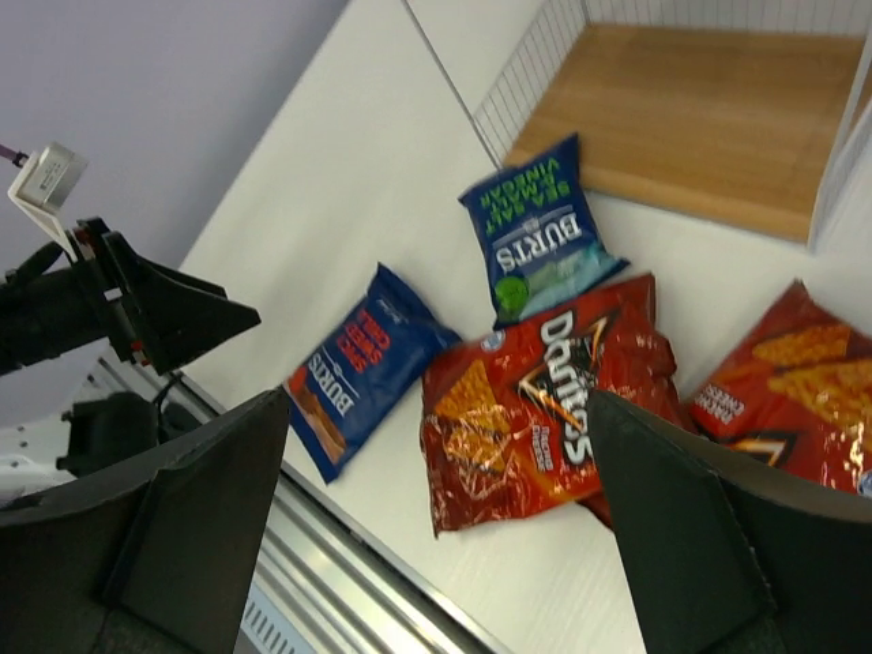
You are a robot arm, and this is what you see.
For a narrow frame that holds only half the photo, right or left, which half should go in so the bottom shelf board at column 701, row 123 is included?
Right
Of the two upright gridlines in a rule-of-thirds overlay, which one, right or left, is closer to the bottom shelf board at column 701, row 123?
Right
